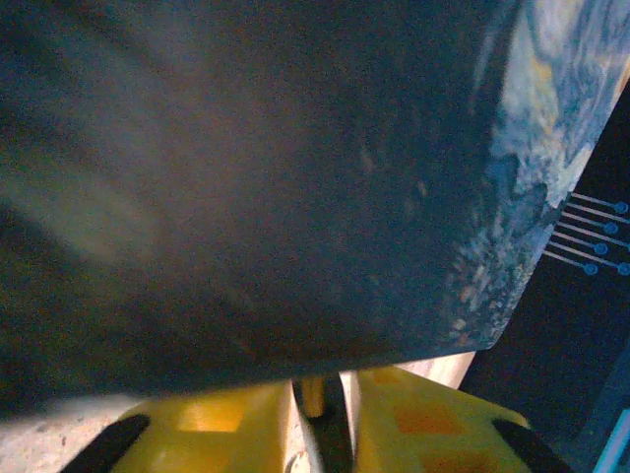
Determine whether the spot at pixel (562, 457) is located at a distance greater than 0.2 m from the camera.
Yes

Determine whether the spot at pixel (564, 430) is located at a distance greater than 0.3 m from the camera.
Yes

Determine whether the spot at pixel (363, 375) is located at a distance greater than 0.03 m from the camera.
Yes

